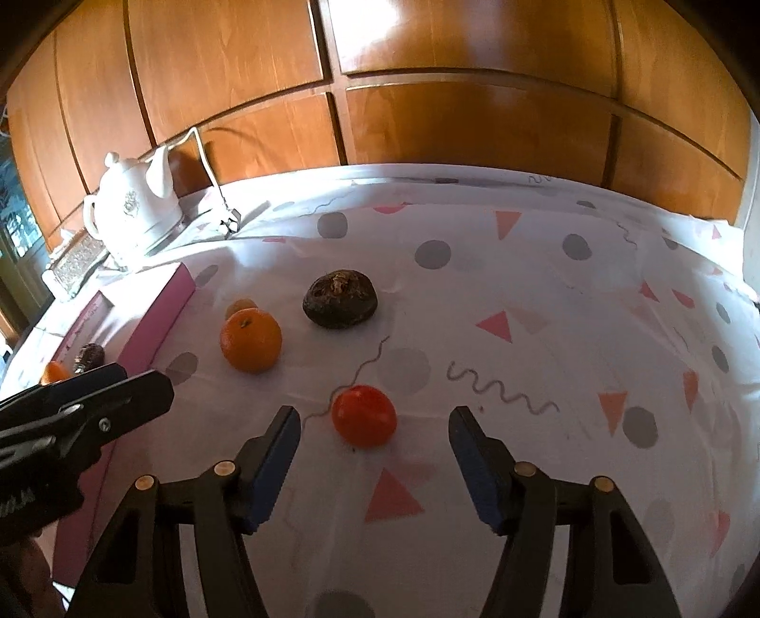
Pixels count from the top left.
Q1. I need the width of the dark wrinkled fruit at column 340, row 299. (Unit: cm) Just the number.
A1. 4.8

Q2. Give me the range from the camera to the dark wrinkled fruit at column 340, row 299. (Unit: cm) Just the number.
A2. 18.2

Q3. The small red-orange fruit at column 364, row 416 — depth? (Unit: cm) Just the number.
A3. 12.6

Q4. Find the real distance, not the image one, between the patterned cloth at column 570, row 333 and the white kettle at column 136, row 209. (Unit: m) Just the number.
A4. 0.531

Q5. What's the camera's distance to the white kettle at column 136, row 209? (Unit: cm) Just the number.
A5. 29.5

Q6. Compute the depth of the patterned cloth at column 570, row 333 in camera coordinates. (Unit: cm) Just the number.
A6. 16.7

